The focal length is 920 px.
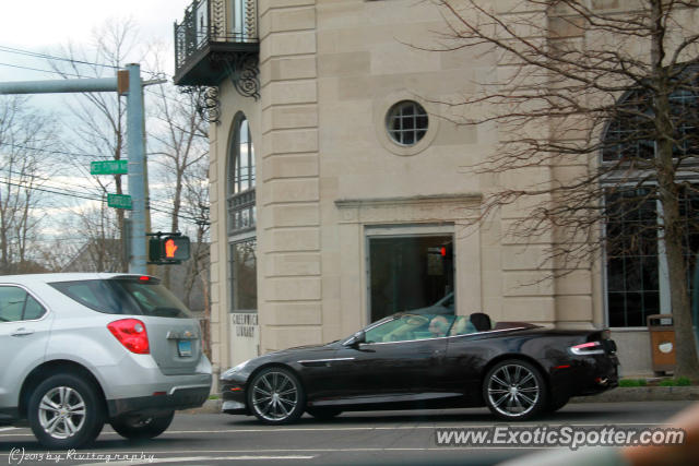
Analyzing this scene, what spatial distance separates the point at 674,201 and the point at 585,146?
7.85ft

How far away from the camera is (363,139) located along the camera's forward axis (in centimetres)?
1775

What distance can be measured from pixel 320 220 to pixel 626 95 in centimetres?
612

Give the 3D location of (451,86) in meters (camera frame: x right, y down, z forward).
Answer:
(1.93, -2.76, 17.41)

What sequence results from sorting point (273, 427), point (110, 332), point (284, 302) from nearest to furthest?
point (110, 332) → point (273, 427) → point (284, 302)

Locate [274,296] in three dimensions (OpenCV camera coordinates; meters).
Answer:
(-1.46, 1.23, 17.97)

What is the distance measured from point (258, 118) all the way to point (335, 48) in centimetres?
243

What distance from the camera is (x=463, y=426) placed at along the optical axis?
10094 mm

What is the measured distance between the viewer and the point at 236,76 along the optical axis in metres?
19.4

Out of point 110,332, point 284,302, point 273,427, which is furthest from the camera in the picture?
point 284,302

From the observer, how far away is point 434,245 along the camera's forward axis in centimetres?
1756

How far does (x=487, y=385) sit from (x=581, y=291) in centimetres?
711

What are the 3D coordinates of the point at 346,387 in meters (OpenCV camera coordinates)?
(-0.03, 1.87, 11.13)

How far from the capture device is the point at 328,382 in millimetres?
11195

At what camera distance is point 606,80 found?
16609mm

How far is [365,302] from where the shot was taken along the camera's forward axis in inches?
698

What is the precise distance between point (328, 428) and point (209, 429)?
165 cm

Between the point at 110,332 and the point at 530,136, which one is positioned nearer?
the point at 110,332

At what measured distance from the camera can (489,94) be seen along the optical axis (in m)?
17.0

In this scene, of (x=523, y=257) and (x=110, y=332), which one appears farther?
(x=523, y=257)

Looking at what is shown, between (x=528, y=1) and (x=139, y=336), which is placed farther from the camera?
(x=528, y=1)

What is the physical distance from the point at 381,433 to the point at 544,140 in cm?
737

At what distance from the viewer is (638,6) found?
16.6 meters
